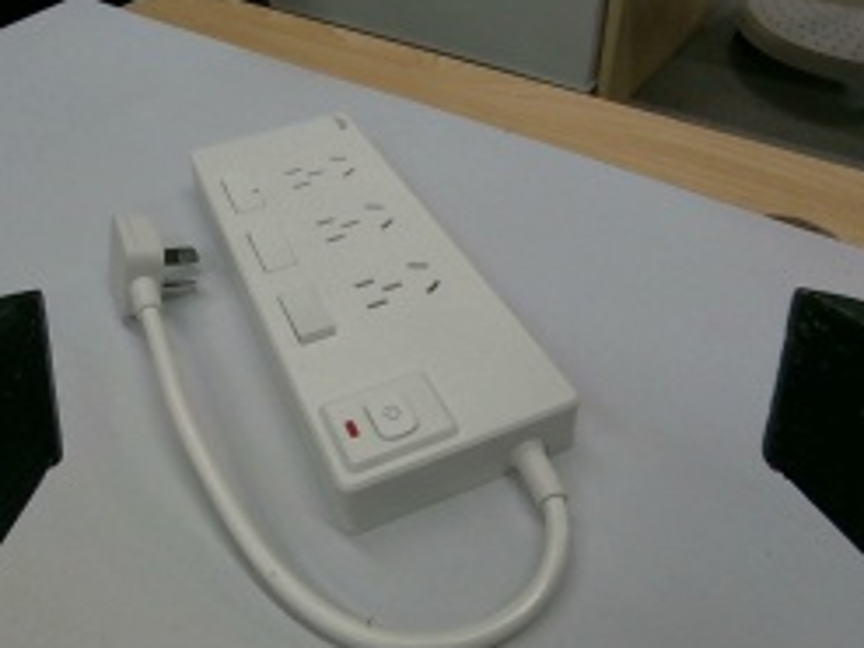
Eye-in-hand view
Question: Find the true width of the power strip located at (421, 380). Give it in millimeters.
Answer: That'd be about 85 mm.

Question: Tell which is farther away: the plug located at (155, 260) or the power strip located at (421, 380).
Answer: I think the plug.

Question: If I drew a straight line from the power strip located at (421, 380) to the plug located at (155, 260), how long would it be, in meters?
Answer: It's about 0.123 m.

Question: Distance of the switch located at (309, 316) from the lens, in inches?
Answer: The camera is 11.1 in from the switch located at (309, 316).

